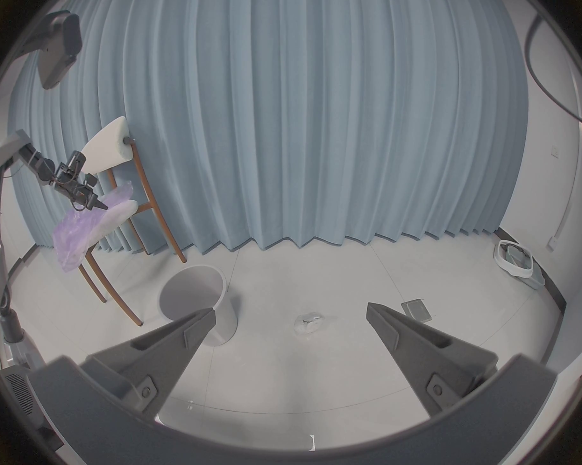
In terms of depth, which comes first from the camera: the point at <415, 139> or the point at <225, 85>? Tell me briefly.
The point at <225, 85> is nearer the lens.
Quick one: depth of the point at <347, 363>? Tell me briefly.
Its depth is about 0.436 m.
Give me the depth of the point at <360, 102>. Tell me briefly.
Around 0.502 m.
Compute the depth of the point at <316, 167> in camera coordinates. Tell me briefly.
The point at <316, 167> sits about 0.702 m away.
